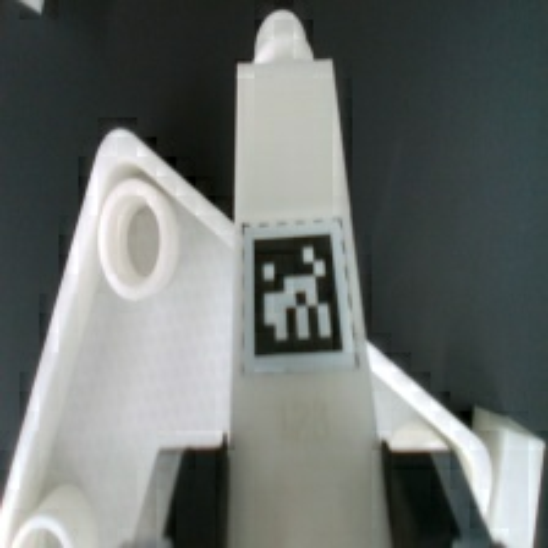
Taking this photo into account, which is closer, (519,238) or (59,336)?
(59,336)

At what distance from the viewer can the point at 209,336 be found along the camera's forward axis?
0.696 ft

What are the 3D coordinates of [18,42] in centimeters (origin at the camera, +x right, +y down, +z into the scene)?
(-14.2, -7.0, 21.2)

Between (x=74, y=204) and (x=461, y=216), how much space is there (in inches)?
8.44

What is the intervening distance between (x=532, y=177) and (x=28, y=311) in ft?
0.930

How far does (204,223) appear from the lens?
7.90 inches

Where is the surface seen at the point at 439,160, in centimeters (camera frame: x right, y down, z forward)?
(9.0, -3.5, 21.7)

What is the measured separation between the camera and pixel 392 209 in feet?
0.712

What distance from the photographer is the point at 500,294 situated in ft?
0.718

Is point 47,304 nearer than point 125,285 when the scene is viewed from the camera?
No

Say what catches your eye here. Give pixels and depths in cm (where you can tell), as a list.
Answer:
- black-and-white tag (299, 297)
- white tabletop (99, 368): 21.1 cm

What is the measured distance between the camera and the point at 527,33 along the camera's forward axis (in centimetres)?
21.8

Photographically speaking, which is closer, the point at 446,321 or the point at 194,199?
the point at 194,199

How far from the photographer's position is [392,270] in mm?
217

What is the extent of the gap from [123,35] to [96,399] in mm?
113

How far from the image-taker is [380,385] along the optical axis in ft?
0.701

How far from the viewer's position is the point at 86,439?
21.1 cm
